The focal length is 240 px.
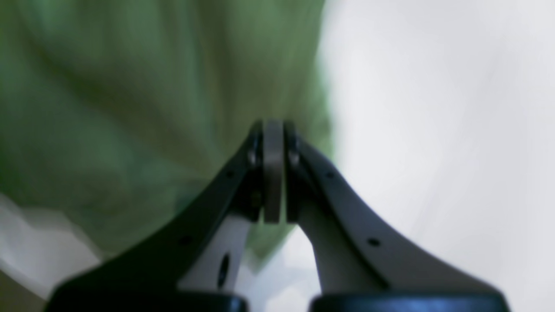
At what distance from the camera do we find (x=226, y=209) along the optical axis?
69 mm

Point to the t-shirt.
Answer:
(130, 86)

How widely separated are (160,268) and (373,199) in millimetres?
190

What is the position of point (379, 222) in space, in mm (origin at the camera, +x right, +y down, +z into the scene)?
(27, 17, 63)

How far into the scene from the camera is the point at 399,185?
205 mm

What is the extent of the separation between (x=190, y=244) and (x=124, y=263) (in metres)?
0.013

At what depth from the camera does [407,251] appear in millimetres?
54

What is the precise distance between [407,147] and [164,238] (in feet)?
0.671

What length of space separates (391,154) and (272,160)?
0.491 ft

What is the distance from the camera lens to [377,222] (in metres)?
0.063

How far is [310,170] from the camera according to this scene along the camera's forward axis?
0.085 m

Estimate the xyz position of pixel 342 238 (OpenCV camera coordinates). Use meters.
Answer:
(0.017, 0.021, 0.062)

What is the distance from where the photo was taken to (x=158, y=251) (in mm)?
53

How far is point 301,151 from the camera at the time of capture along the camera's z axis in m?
0.094

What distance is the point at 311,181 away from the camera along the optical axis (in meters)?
0.082
